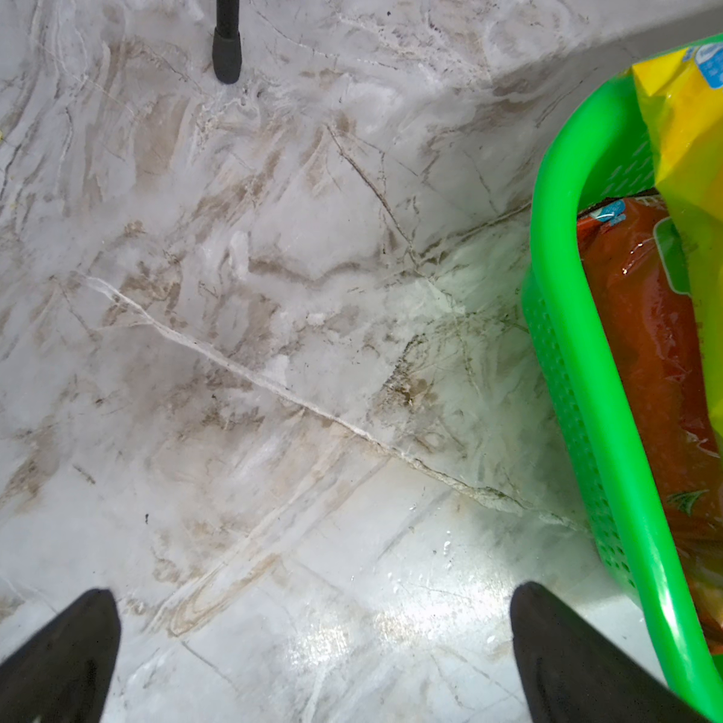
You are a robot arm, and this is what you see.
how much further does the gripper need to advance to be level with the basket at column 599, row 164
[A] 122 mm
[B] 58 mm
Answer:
[A]
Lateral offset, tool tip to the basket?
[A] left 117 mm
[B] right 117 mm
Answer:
[B]
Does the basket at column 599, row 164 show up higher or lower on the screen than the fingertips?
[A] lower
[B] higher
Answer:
[B]
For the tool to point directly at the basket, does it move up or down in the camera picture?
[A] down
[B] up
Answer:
[B]
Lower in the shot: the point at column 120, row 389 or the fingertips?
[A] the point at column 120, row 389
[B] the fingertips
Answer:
[B]
